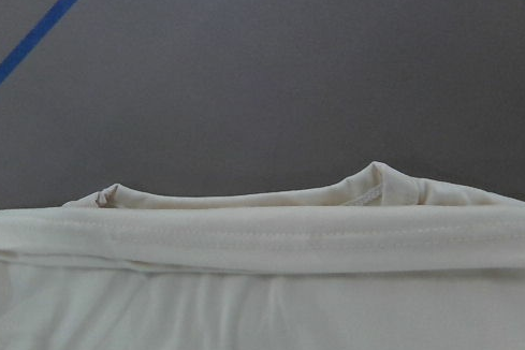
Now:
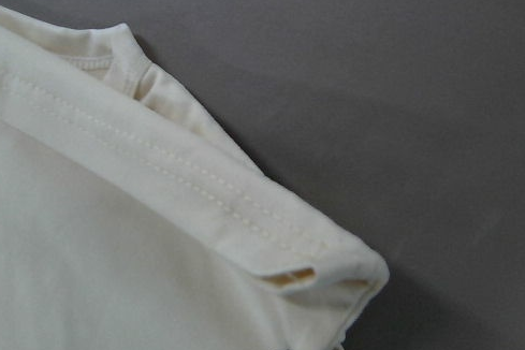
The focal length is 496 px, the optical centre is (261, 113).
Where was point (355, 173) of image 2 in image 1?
out of view
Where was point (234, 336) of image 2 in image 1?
out of view
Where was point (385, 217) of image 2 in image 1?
out of view
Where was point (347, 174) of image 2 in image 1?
out of view
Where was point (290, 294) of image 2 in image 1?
out of view
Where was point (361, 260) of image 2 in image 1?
out of view
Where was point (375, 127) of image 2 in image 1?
out of view
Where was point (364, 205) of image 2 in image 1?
out of view
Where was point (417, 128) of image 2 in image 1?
out of view
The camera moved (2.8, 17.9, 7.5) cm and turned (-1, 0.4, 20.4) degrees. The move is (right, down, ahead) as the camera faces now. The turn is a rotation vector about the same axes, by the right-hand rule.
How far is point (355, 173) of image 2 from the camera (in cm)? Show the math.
Same point in image 1: out of view, so can't triangulate
Depth by eye ≈ 18.1 cm
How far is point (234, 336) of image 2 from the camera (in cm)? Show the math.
Same point in image 1: out of view, so can't triangulate
Depth by eye ≈ 17.1 cm
